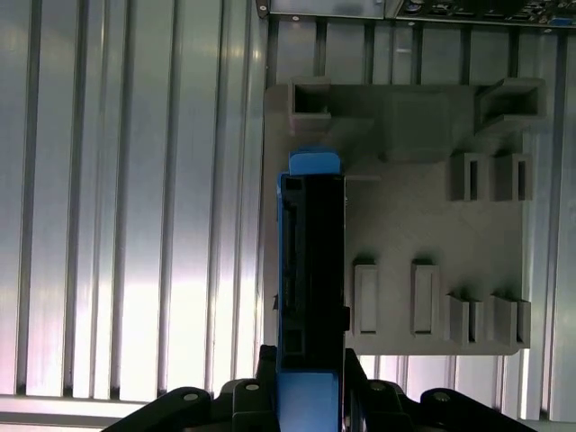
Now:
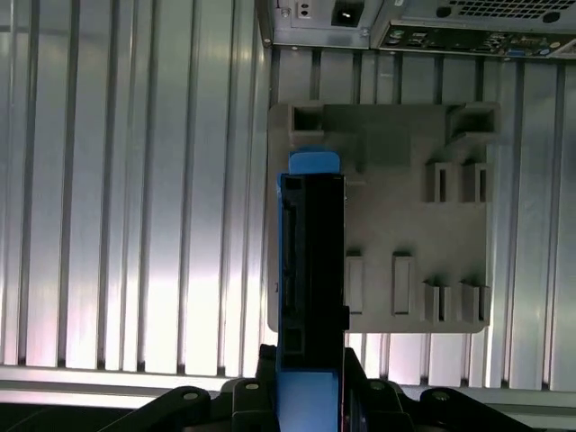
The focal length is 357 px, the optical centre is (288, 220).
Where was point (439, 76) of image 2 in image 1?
[466, 52]
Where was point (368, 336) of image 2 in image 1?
[382, 359]
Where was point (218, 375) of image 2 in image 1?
hidden
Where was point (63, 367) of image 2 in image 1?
[23, 395]
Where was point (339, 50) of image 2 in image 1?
[348, 21]
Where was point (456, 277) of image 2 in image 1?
[487, 289]
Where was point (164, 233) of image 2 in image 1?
[142, 234]
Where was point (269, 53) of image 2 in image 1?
[266, 25]
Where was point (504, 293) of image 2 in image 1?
[543, 309]
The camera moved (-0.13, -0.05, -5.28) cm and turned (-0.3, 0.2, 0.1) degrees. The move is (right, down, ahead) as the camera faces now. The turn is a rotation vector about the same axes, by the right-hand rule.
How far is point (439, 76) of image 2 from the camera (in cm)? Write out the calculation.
Same point in image 1: (466, 52)
Lens distortion: small
Without the rotation = (466, 52) rotated by (0.3, -0.2, -0.1) degrees = (465, 50)
Shift in x = 465 - 439 = 26 px
Pixels from centre = 465 - 288 = 177 px
Depth = (focal length × move right - pixels from centre × move ahead) / shift = (357 × (-0.13) - 177 × (-5.28)) / 26 = (-46.41 - (-934.56)) / 26 = 888.15 / 26 = 34.2 cm
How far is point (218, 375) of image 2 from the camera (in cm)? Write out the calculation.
Same point in image 1: hidden, so can't triangulate
Depth by eye ≈ 35.1 cm
